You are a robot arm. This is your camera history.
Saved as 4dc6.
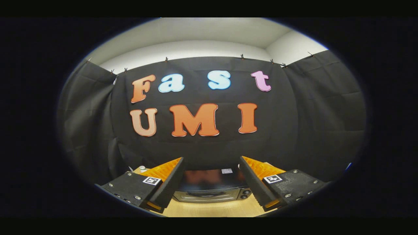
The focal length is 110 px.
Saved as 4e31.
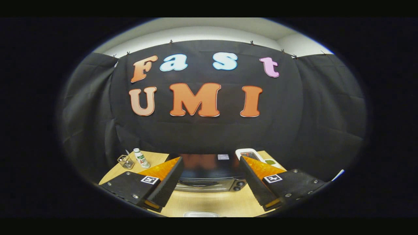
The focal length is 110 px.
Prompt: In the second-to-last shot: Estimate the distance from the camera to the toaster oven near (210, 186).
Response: The toaster oven near (210, 186) appears at a camera distance of 410 millimeters.

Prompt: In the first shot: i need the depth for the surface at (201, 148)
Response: The picture puts the surface at (201, 148) at a depth of 908 millimeters.

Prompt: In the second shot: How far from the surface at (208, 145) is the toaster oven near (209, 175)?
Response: The distance separating the toaster oven near (209, 175) and the surface at (208, 145) is roughly 495 millimeters.

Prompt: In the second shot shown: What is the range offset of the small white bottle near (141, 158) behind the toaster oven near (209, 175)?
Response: The difference in camera distance, the small white bottle near (141, 158) minus the toaster oven near (209, 175), is 133 millimeters.

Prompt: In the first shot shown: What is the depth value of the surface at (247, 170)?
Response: The surface at (247, 170) appears at a camera distance of 110 millimeters.

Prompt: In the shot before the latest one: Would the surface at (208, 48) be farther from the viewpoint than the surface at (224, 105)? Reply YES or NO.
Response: YES

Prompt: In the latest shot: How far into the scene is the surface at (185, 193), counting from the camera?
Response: The camera sees the surface at (185, 193) at a depth of 385 millimeters.

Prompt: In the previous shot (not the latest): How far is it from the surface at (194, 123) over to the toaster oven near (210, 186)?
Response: Taking depth into account, the surface at (194, 123) and the toaster oven near (210, 186) are 610 millimeters apart.

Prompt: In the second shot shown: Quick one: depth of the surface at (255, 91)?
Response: In camera coordinates, the surface at (255, 91) has a depth of 790 millimeters.

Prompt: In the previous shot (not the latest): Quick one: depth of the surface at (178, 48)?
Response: Along the camera's viewing axis, the surface at (178, 48) is 1315 millimeters out.

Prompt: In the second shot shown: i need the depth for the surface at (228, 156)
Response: Measured from the camera, the surface at (228, 156) is 584 millimeters away.

